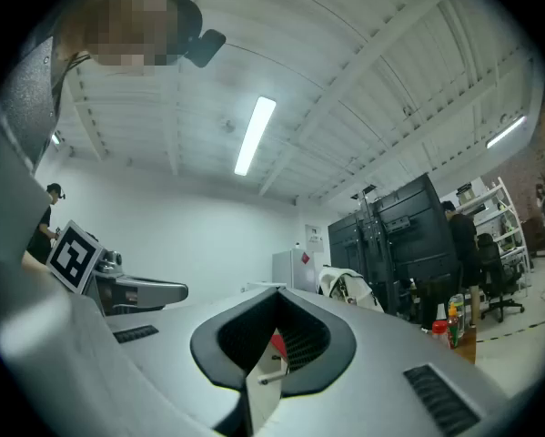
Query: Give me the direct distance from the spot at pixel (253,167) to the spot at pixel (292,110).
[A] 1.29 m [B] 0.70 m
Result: [A] 1.29 m
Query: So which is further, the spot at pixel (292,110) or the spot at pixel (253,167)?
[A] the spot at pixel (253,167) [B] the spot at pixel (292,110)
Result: [A] the spot at pixel (253,167)
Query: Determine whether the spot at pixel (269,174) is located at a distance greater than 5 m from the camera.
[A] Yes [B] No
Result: [B] No
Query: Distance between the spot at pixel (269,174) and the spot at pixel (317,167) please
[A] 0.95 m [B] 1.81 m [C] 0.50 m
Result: [A] 0.95 m
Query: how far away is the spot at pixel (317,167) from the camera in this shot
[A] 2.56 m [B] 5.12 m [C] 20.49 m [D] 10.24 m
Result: [A] 2.56 m
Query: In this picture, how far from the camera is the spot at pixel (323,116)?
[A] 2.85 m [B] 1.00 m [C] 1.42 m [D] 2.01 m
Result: [C] 1.42 m
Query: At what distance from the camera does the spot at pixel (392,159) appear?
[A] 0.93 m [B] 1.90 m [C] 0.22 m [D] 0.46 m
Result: [B] 1.90 m
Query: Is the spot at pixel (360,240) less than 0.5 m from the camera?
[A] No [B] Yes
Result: [A] No
